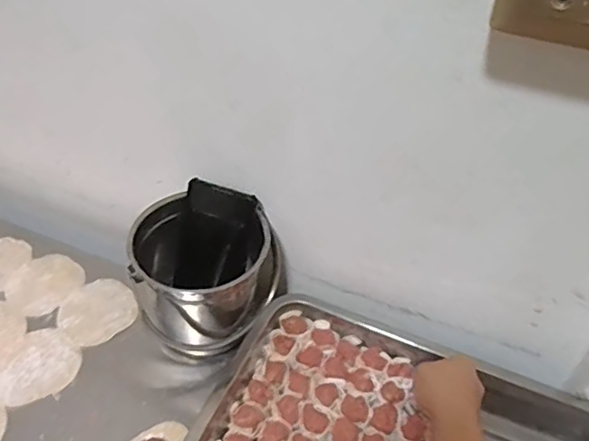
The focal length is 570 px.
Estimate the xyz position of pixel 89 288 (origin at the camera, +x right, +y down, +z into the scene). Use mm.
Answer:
(-239, 79, 669)

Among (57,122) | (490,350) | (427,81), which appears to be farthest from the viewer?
(57,122)

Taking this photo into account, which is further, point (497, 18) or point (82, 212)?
point (82, 212)

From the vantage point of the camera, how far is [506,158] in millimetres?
443

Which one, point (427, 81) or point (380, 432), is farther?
point (380, 432)

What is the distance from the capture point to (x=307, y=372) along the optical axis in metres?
0.567

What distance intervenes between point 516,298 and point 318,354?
0.661 feet

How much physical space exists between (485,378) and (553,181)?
0.229 metres

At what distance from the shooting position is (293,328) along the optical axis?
0.603m

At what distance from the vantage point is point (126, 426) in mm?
555

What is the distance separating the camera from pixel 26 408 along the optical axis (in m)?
0.564

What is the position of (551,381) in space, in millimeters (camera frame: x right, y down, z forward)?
(259, 162, 570)

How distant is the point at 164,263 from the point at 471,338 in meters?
0.338

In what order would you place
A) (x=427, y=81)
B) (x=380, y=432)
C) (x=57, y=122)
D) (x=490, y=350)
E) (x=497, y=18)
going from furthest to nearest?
(x=57, y=122) > (x=490, y=350) > (x=380, y=432) > (x=427, y=81) > (x=497, y=18)

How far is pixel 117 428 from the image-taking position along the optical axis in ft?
1.816

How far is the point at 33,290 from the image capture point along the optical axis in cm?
66.6

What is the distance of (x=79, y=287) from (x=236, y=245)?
19.9cm

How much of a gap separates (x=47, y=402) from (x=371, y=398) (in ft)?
1.045

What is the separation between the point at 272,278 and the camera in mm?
614

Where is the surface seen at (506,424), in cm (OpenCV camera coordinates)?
(21.3, 20.4, 57.0)

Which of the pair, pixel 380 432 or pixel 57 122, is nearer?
pixel 380 432

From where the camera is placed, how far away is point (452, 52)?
0.405 metres

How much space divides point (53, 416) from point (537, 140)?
0.505 m
